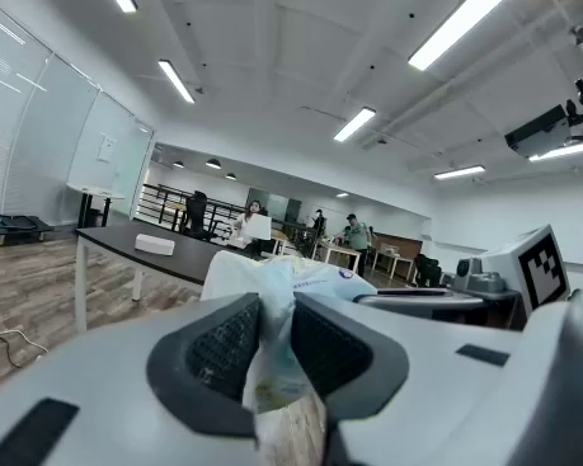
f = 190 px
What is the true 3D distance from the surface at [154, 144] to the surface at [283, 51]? I'd say 3.79 meters.
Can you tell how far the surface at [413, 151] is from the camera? Looks like 4.14 meters.
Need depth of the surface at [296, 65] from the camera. Looks like 2.57 meters.
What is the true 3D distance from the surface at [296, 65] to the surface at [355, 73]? Straight line: 1.03 meters.
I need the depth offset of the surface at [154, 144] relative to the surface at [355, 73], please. It's 1.36 meters farther away.
